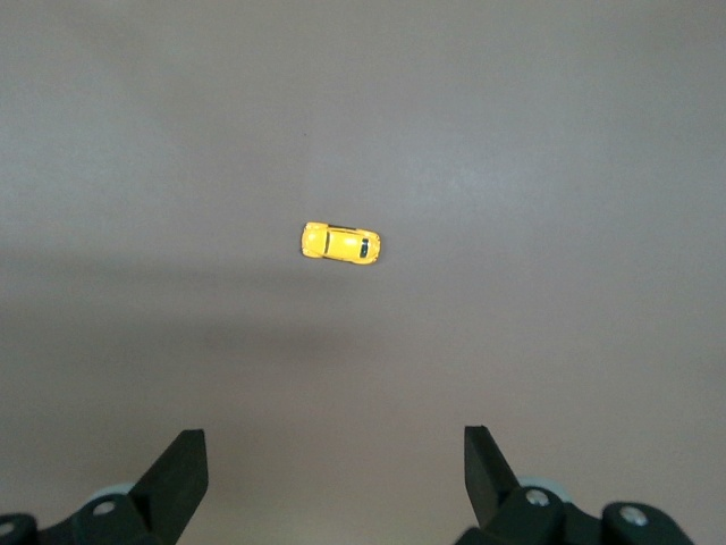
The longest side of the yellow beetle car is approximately 4.1 inches.
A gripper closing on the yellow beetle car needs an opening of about 1.7 inches.
